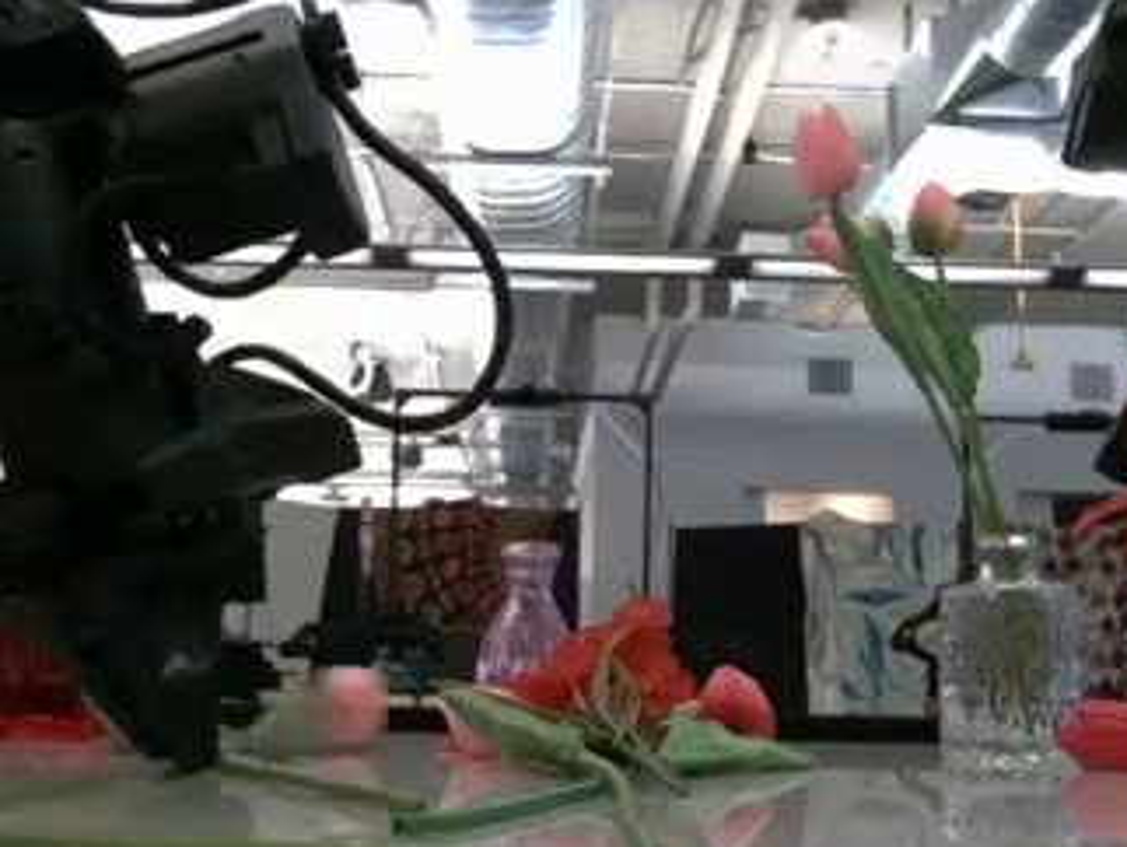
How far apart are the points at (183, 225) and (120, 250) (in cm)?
2.8
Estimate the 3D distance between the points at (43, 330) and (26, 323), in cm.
0.5
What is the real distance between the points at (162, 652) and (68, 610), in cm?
3.5
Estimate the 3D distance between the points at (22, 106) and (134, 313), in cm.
7.7
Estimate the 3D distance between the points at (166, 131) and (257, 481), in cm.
11.8
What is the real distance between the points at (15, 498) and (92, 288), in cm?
6.7
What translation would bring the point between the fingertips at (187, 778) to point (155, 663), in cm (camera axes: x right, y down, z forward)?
-0.2, -3.9, -2.2
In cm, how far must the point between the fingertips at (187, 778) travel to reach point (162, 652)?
4.5
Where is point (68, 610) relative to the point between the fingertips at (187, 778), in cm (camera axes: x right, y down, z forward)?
-3.4, -5.5, -1.1
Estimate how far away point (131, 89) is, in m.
0.349
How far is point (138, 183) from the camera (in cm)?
33.5
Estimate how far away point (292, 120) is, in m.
0.333
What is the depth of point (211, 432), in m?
0.292
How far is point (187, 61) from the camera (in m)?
0.356
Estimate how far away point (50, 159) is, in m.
0.342
